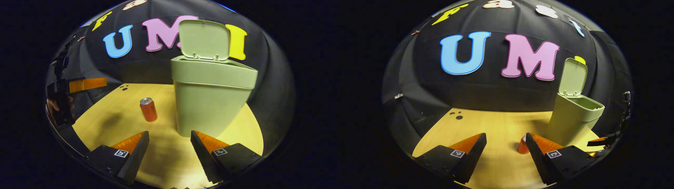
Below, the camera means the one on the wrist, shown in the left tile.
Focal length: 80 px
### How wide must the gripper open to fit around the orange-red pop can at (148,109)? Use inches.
That'd be about 2.4 inches.

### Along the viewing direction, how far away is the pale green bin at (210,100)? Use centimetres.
The pale green bin at (210,100) sits about 16.3 centimetres away.

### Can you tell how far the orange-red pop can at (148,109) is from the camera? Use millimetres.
It's roughly 338 millimetres from the lens.

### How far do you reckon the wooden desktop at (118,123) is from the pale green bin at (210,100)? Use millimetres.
Just about 440 millimetres.

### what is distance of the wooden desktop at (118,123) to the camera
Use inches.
Roughly 14.6 inches from the viewpoint.

